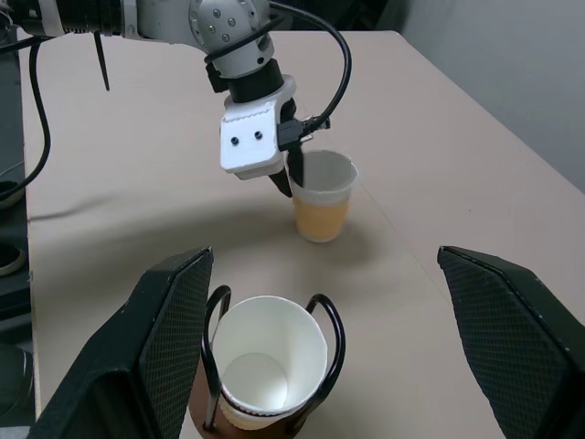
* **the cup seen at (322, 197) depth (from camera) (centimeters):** 37
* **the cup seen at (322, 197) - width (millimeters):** 64
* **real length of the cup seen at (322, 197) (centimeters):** 10
